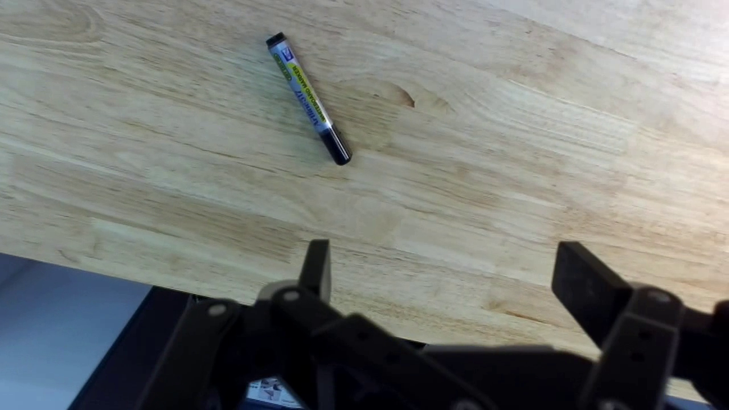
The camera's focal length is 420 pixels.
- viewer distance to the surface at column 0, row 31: 35 cm
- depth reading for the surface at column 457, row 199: 44 cm
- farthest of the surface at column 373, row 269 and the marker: The surface at column 373, row 269
